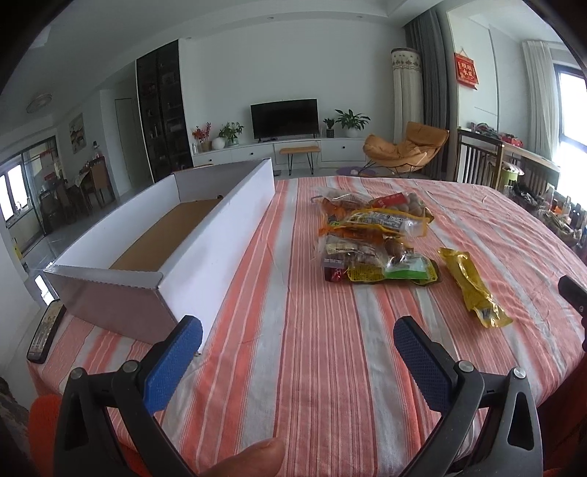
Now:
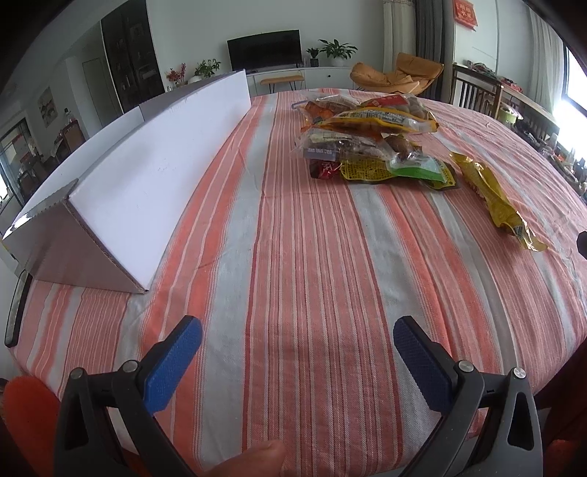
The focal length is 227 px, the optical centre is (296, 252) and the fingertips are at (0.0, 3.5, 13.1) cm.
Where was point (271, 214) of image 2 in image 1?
[295, 308]
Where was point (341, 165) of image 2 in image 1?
[348, 269]
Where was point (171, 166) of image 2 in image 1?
[220, 261]
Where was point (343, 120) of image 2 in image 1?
[353, 225]
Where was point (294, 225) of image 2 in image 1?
[311, 317]
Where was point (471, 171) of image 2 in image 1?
[454, 264]
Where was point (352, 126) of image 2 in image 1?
[359, 230]
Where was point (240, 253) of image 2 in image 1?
[273, 336]
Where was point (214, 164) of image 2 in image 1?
[247, 254]
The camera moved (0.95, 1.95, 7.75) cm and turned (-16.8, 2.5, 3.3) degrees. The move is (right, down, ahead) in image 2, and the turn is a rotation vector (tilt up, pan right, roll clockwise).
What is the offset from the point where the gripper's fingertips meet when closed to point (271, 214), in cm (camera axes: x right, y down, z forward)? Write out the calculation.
In image 1: (295, 308)
Lens distortion: small
Without the rotation = (295, 308) rotated by (16.8, -2.5, -3.3) degrees = (286, 241)
Shift in y = 241 - 214 = 27 px
Pixels from centre = 241 - 252 = -11 px
Depth = (focal length * move down - pixels from centre * move ahead) / shift = (227 * 1.95 - (-11) * 7.75) / 27 = (442.65 - (-85.25)) / 27 = 527.9 / 27 = 19.6 cm
Right of the camera = (x - centre x) * depth / focal length = (271 - 296) * 19.6 / 227 = -2.2 cm
Down from the camera = (y - centre y) * depth / focal length = (214 - 252) * 19.6 / 227 = -3.3 cm
Offset = (right, down, depth) - fingertips = (-2.2, -3.3, 19.6) - (0.0, 3.5, 13.1) = (-2.2, -6.8, 6.5) cm
Between the fingers? no
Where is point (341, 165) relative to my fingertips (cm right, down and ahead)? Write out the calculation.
In image 1: (348, 269)
Lens distortion: too large to triangulate
Estimated depth ~ 20.5 cm
Right of the camera ~ 4.3 cm
Down from the camera ~ -8.4 cm
Offset = (right, down, depth) - fingertips = (4.3, -8.4, 20.5) - (0.0, 3.5, 13.1) = (4.3, -11.9, 7.4) cm
Between the fingers? no
